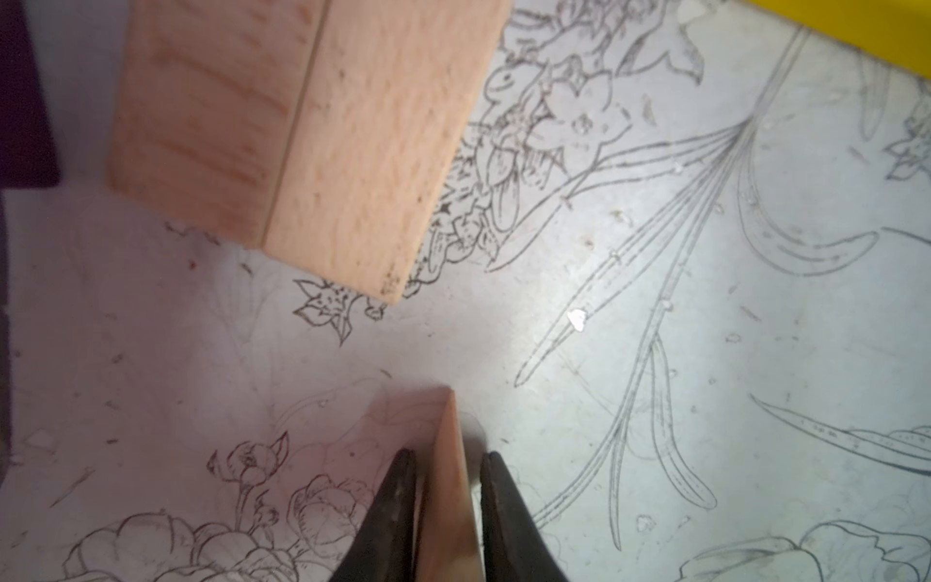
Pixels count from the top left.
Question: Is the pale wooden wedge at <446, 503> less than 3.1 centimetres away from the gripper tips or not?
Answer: Yep

